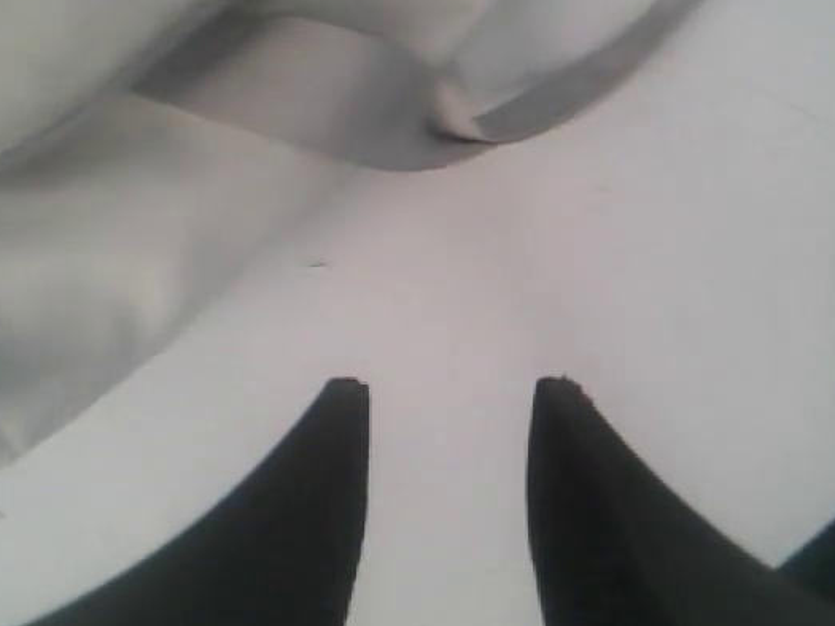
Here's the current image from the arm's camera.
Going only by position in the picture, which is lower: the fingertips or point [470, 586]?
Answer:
Point [470, 586].
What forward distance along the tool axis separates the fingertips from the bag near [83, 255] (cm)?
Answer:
~8.4 cm.
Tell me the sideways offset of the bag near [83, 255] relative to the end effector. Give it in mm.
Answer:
94 mm to the left.
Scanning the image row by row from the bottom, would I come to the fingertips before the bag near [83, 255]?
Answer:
Yes.
